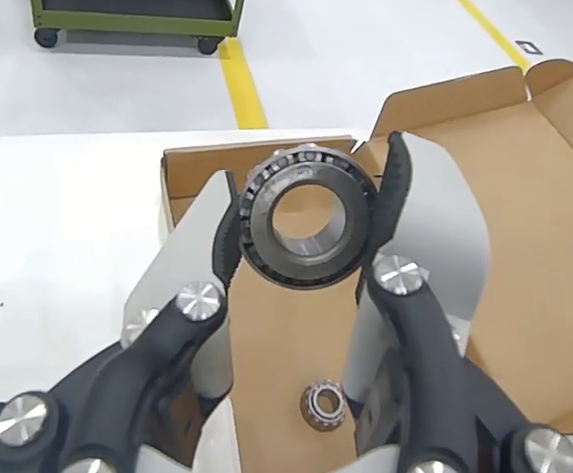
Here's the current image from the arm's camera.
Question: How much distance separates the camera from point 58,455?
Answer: 2.9 inches from the camera.

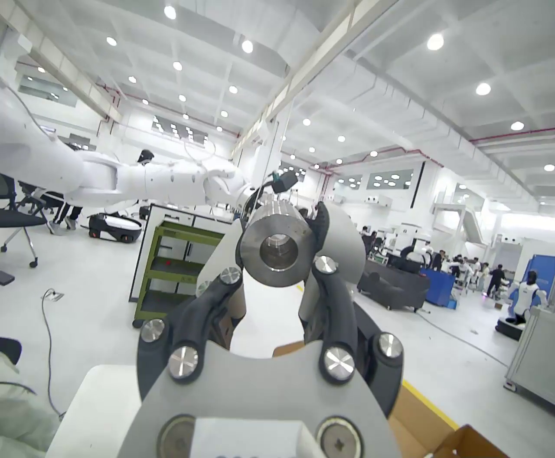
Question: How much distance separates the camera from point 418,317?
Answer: 118.0 inches from the camera.

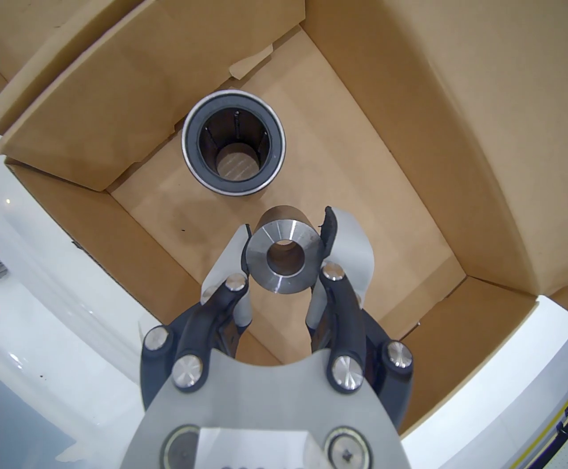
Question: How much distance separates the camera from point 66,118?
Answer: 4.1 inches from the camera.

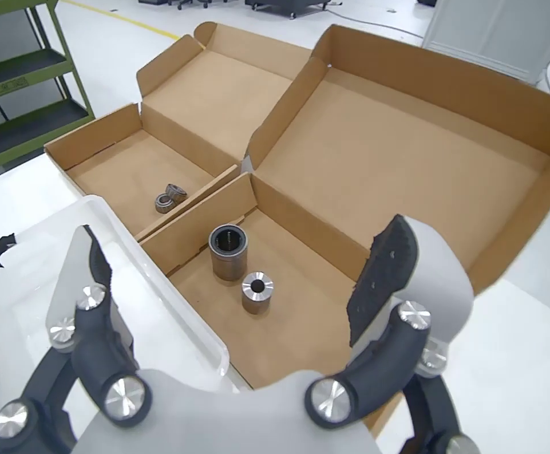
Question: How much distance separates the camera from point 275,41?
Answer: 20.5 inches from the camera.

